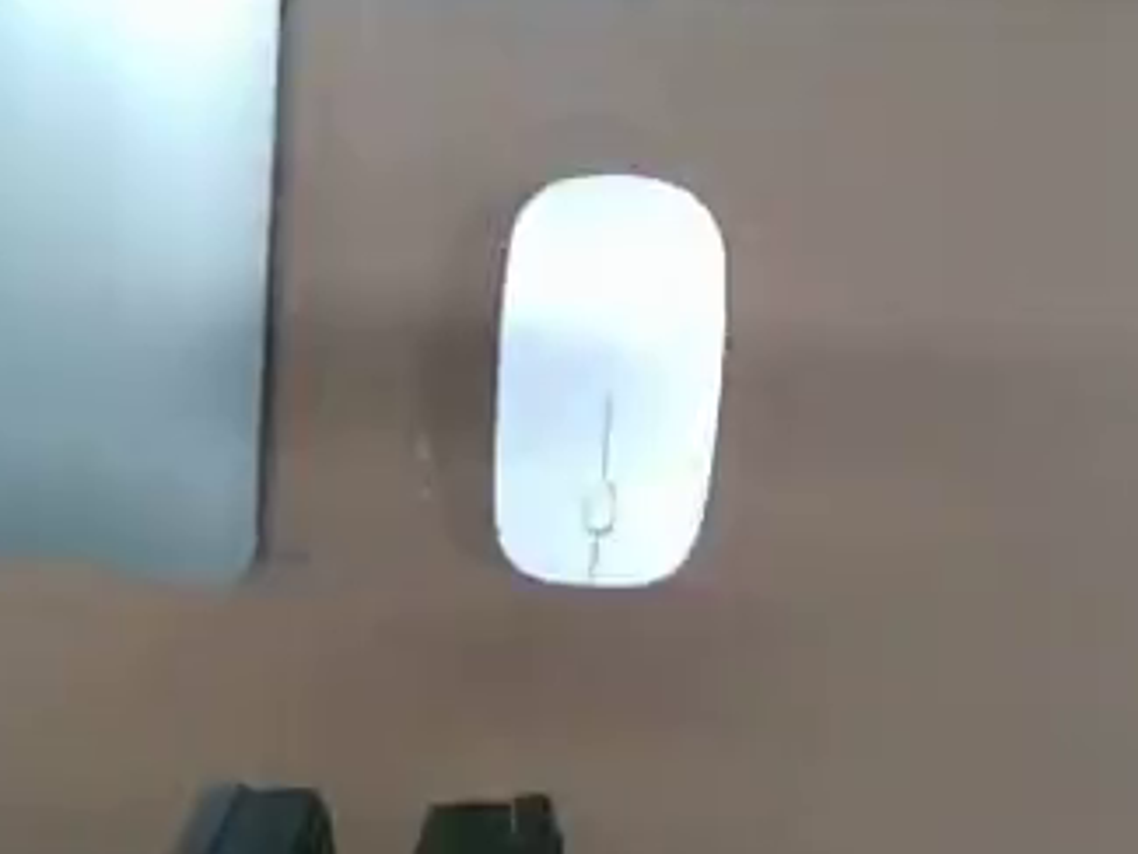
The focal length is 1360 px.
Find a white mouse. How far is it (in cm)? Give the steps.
Pixel: (614, 285)
Edge pixels: (601, 586), (617, 177)
Size in the image = sqrt((617 - 601)**2 + (586 - 177)**2) = 409 px
True size ~ 11.1 cm
Distance from the camera = focal length * true size / size in the image = 1360 * 11.1 / 409 = 36.9 cm
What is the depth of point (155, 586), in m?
0.39
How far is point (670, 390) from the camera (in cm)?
35.9
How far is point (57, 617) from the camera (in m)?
0.39
